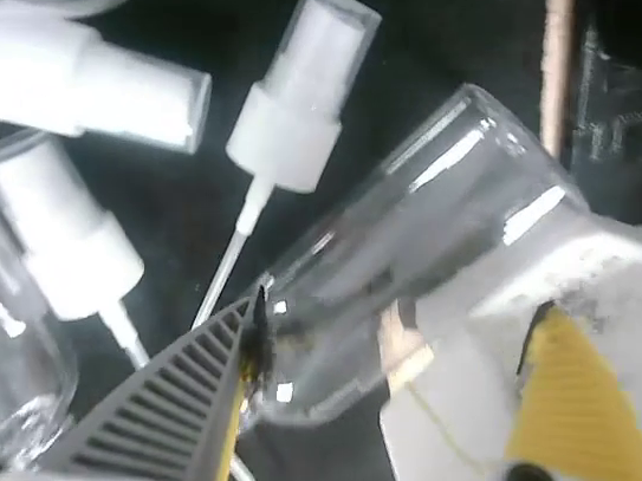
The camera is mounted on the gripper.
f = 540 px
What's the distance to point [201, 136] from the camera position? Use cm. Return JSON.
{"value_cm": 13.9}

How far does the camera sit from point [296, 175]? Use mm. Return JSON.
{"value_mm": 140}

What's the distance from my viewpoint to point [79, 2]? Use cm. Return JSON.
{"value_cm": 12.3}

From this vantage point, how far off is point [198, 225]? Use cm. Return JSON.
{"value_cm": 15.3}

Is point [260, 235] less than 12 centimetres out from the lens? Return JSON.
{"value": false}

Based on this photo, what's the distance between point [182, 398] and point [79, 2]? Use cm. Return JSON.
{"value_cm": 9.2}

